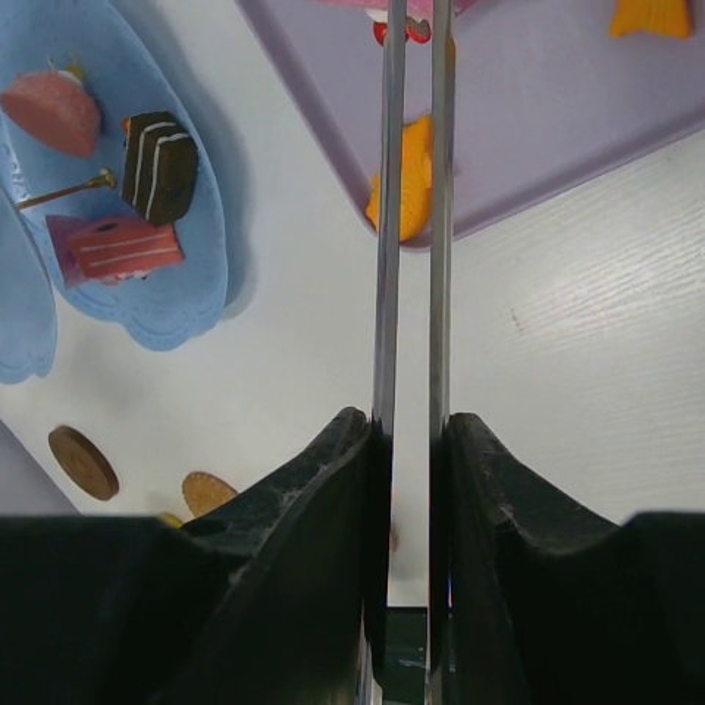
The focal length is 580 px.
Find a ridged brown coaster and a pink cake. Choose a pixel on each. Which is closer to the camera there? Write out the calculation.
Ridged brown coaster: pixel (78, 456), depth ≈ 69.3 cm
Pink cake: pixel (49, 103), depth ≈ 34.0 cm
Comparison: 34.0 < 69.3
Answer: pink cake
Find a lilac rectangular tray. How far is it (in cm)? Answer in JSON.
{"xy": [564, 102], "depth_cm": 23.9}
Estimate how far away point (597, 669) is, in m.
0.042
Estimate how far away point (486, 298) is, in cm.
30.9
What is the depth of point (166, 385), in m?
0.523
